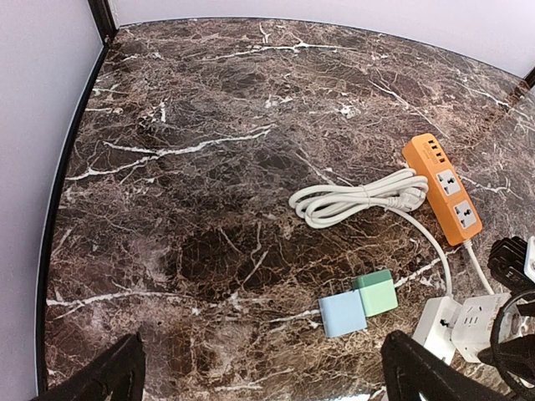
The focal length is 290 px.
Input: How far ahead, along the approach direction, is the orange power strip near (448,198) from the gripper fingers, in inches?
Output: 9.2 in
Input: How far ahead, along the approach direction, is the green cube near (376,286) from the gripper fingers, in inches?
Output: 6.1 in
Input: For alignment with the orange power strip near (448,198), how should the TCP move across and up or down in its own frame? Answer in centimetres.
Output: 24.3 cm right / 4.0 cm down
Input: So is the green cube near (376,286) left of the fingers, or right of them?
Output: right
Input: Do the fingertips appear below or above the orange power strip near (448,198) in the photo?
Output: below
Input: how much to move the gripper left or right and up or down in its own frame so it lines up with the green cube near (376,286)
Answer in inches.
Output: 4.7 in right / 4.2 in down
